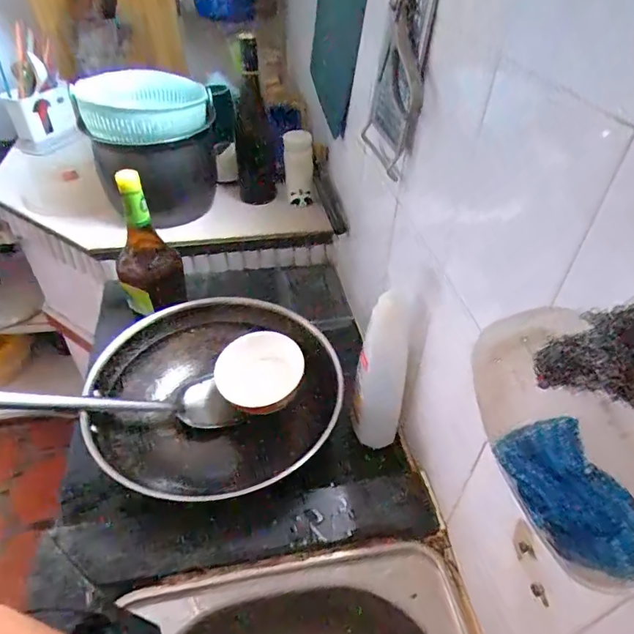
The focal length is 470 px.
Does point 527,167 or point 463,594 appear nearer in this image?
point 463,594

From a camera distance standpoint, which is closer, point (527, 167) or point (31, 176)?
point (527, 167)

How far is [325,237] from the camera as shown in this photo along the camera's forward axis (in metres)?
0.92

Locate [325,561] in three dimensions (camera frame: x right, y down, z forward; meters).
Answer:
(0.010, 0.277, 0.537)

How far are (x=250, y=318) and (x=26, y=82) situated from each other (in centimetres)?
88.6

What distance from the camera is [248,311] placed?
72.8cm

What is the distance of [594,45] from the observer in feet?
1.90

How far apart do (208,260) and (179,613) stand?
1.905 feet

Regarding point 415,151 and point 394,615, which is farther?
point 415,151

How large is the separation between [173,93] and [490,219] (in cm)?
66.2

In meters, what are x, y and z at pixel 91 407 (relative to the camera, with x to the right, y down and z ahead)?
(-0.282, 0.113, 0.594)

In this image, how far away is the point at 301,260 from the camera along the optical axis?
0.94 meters

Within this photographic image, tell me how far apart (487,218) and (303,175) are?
1.196ft

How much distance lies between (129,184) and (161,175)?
25.7cm

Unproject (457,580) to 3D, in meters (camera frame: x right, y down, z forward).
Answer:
(0.152, 0.286, 0.514)

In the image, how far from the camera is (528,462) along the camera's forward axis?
25.9cm

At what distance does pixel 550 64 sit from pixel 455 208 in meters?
0.21

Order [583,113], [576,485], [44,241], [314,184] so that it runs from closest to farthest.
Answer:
1. [576,485]
2. [583,113]
3. [314,184]
4. [44,241]

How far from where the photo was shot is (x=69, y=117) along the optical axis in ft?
3.51

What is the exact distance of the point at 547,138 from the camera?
66.4 centimetres

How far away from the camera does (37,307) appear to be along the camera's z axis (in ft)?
4.06

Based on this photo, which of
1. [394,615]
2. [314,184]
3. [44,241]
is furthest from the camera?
[44,241]

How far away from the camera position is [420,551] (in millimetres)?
541
